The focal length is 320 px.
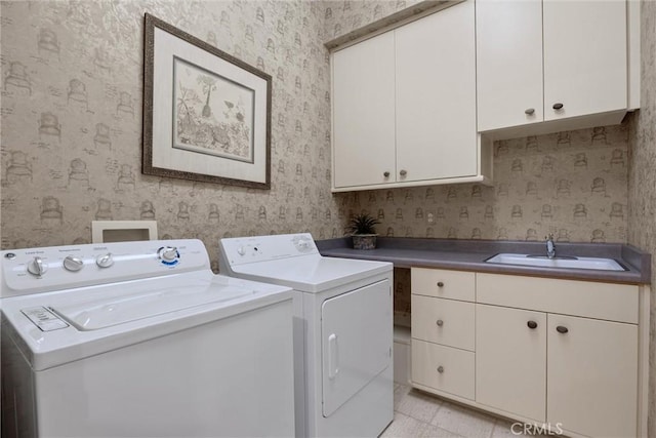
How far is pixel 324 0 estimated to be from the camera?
2.54 m

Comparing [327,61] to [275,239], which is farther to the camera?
[327,61]

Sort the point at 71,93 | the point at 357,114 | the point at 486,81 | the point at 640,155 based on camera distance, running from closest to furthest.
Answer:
1. the point at 71,93
2. the point at 640,155
3. the point at 486,81
4. the point at 357,114

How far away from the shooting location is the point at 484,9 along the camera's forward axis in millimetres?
1927

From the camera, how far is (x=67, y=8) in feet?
4.07

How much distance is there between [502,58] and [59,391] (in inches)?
92.7

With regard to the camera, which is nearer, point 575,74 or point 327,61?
point 575,74

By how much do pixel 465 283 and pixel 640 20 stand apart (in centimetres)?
150

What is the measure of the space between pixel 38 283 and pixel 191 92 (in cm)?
107

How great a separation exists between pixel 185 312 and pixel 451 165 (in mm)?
1765

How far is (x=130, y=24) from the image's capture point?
142 centimetres

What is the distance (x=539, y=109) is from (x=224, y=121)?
5.71ft

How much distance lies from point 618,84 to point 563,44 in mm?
345

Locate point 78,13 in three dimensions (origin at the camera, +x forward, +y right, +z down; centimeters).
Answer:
(127, -98, -81)

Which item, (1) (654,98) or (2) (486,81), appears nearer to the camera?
(1) (654,98)

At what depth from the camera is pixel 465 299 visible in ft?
5.78

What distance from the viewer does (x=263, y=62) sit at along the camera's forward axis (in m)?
2.04

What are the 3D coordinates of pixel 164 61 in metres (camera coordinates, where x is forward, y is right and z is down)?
(1.52, -0.77, -0.75)

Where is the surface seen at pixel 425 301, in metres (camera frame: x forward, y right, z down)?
(1.89, 0.58, 0.48)

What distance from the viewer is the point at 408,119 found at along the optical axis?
2.21 m

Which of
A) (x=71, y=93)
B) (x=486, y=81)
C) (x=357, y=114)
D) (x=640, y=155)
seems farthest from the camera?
(x=357, y=114)

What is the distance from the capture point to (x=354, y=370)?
1.44 meters

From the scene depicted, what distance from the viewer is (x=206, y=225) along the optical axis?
5.68 ft
